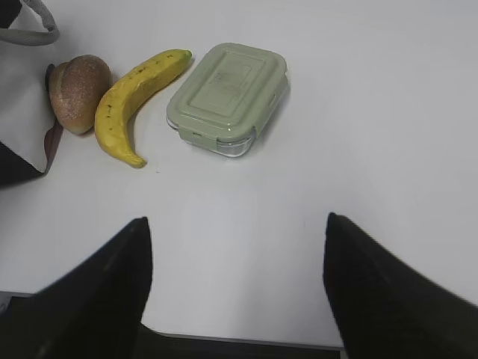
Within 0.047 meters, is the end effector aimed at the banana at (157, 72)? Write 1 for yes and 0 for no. 0
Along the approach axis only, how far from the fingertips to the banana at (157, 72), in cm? ~38.5 centimeters
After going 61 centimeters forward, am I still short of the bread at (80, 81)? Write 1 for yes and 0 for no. 0
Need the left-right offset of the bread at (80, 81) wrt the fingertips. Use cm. Left by 17.9 centimeters
